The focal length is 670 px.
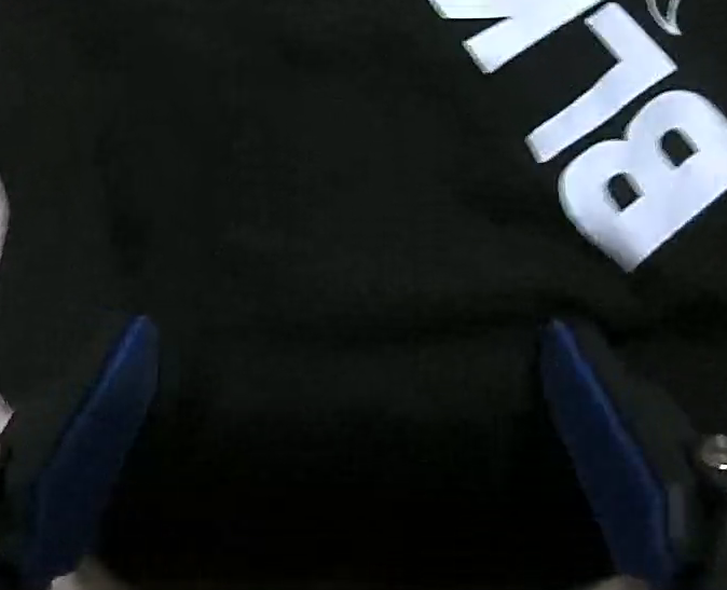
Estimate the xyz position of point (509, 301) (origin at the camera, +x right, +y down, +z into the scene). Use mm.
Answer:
(26, 2, 117)

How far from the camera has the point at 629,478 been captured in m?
0.08

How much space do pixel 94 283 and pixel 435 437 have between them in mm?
69

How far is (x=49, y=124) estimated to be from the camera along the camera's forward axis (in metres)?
0.13

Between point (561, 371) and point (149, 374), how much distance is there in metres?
0.07

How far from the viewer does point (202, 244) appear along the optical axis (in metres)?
0.12

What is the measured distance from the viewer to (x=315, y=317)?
0.385ft

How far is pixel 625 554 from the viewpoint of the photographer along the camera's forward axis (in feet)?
0.25

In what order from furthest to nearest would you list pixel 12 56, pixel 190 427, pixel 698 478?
1. pixel 12 56
2. pixel 190 427
3. pixel 698 478

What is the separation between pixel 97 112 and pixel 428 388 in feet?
0.30

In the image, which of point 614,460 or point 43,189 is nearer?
point 614,460

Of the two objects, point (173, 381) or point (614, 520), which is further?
point (173, 381)

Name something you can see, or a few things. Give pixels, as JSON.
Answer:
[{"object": "black T-shirt", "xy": [369, 103]}]

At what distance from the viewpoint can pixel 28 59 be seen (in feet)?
0.46

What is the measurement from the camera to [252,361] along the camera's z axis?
0.12 meters

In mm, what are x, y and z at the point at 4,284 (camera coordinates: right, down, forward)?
(-72, 1, 120)

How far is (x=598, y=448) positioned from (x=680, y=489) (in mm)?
18

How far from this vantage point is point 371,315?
0.12m
